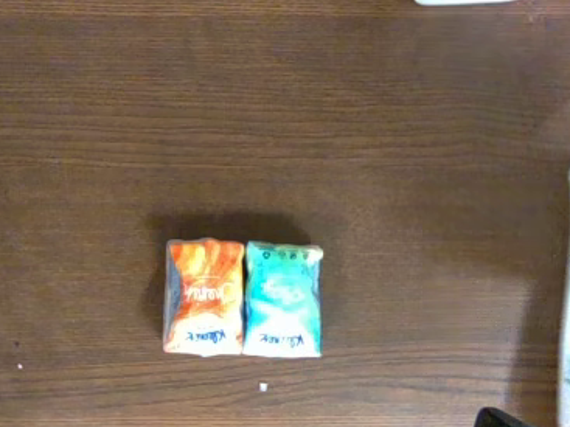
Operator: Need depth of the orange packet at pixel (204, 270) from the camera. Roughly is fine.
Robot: 33 centimeters.
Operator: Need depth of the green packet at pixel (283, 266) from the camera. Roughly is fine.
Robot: 33 centimeters.
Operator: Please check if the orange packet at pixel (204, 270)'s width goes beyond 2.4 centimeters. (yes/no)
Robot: Yes.
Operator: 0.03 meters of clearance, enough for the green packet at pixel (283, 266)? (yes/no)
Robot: No.
